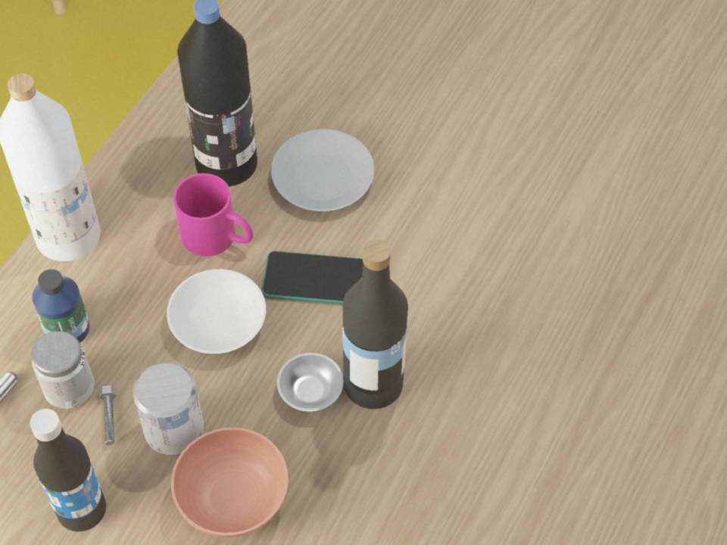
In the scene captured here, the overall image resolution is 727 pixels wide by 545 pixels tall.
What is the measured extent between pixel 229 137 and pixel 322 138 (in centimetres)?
16.6

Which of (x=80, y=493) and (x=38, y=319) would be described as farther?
(x=38, y=319)

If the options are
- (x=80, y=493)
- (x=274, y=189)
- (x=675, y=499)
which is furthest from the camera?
(x=274, y=189)

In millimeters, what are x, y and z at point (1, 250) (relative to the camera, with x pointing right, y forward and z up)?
(-761, 2843, 47)

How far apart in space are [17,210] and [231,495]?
1.455 meters

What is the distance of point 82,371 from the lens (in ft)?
5.405

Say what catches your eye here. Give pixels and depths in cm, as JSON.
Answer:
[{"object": "jar", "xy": [62, 369], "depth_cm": 161.7}]

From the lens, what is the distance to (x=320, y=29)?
2.047m

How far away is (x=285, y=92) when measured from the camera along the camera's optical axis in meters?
1.978

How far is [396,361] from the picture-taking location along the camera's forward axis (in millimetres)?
1615

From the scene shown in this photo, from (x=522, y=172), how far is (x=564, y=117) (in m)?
0.121

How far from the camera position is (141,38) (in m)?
3.171

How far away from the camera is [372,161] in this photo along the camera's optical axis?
188.2 centimetres

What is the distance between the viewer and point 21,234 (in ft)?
9.402

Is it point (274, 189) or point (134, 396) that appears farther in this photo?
point (274, 189)

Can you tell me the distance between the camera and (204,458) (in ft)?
5.372

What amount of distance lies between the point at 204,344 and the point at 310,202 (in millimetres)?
259

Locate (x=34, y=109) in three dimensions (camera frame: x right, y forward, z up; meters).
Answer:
(-0.389, 1.596, 0.193)
